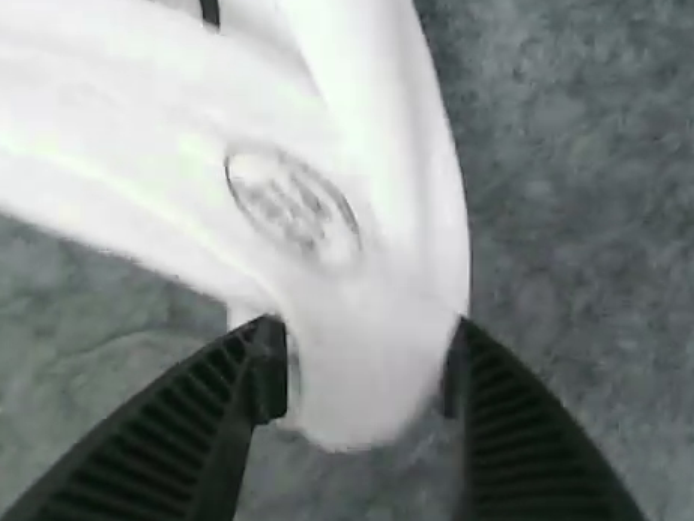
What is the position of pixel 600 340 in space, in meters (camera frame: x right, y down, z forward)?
(0.081, 0.025, 0.224)

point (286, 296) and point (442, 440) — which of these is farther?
point (442, 440)

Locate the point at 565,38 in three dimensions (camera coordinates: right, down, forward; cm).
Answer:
(6.0, -6.1, 18.7)

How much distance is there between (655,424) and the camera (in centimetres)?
24.2

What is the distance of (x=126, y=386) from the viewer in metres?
0.191

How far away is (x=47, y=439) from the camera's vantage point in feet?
0.622

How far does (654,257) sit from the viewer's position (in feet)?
0.717

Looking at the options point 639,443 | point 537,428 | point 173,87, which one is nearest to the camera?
point 537,428

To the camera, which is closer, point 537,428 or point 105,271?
point 537,428

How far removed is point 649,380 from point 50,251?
192mm

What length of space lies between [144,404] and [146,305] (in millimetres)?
85

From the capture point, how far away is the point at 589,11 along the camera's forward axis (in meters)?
0.185

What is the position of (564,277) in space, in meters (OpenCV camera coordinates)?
(0.066, 0.005, 0.213)

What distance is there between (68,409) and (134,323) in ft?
0.100

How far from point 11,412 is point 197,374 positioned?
0.099 meters

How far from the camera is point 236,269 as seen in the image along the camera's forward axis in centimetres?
14.0

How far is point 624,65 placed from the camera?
0.634ft

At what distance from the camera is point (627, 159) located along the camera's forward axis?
20.4 centimetres

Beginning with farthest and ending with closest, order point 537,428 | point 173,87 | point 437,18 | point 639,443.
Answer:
point 639,443, point 437,18, point 173,87, point 537,428

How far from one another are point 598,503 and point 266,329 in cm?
6.5

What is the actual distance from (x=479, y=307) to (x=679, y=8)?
0.331 feet

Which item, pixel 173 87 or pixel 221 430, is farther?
pixel 173 87

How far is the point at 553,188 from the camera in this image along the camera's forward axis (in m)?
0.202
